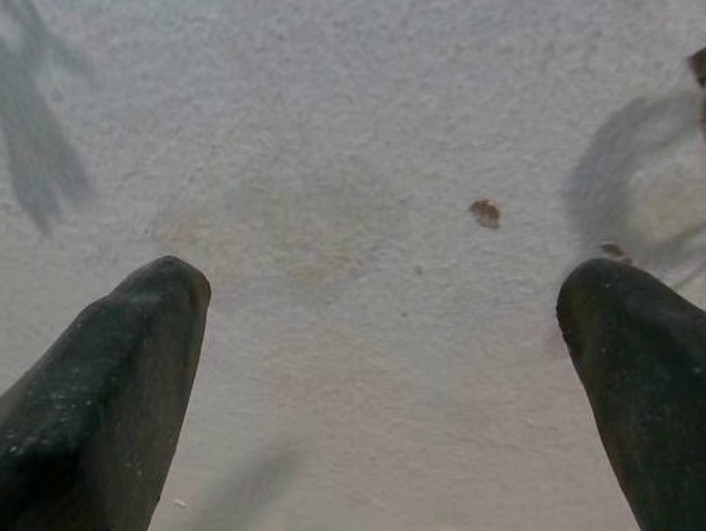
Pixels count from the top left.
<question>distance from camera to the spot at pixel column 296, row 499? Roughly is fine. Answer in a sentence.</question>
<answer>The spot at pixel column 296, row 499 has a depth from the camera of 21 cm.</answer>
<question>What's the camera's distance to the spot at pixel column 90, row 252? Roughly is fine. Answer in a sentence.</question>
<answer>The spot at pixel column 90, row 252 is at a depth of 17 cm.</answer>
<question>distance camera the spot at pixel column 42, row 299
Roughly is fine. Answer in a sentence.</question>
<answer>The picture puts the spot at pixel column 42, row 299 at a depth of 18 cm.</answer>
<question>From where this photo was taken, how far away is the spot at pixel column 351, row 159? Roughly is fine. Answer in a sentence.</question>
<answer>The depth of the spot at pixel column 351, row 159 is 14 cm.</answer>
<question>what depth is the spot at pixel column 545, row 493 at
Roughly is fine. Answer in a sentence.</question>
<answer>From where the picture was taken, the spot at pixel column 545, row 493 is about 18 cm away.</answer>
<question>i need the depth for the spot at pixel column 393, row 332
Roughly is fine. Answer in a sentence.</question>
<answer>Along the camera's viewing axis, the spot at pixel column 393, row 332 is 16 cm out.</answer>
